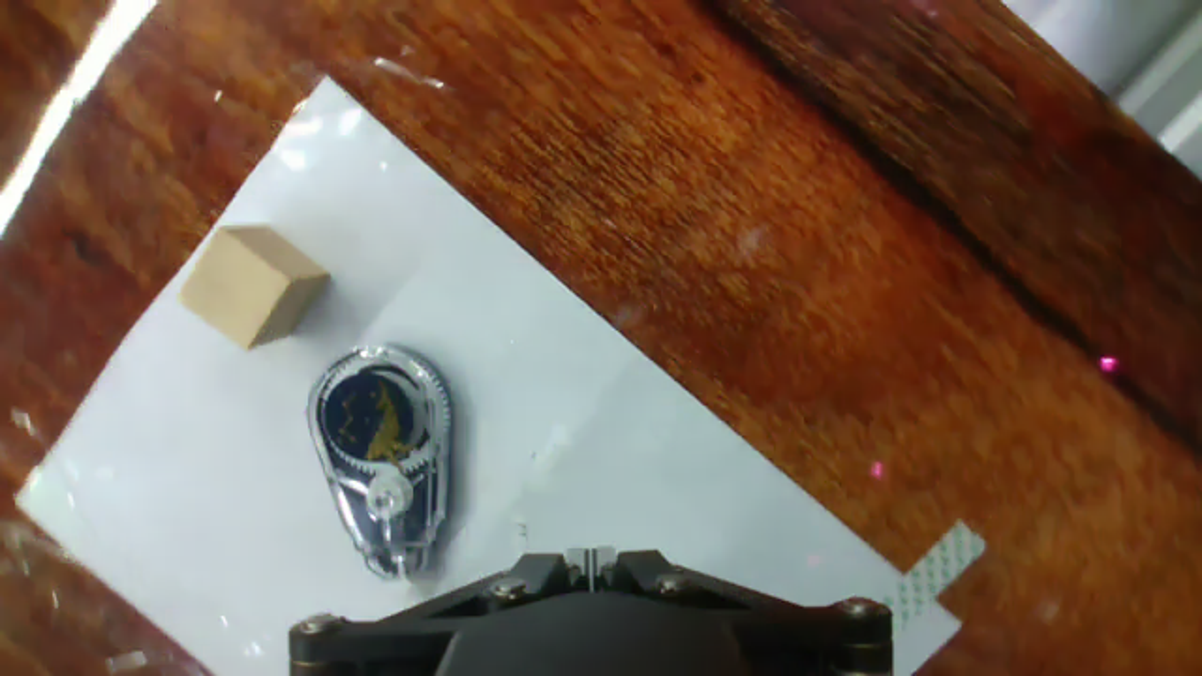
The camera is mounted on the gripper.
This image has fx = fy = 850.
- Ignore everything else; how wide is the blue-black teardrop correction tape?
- 4 cm
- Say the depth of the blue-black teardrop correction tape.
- 30 cm
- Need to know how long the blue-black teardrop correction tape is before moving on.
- 8 cm
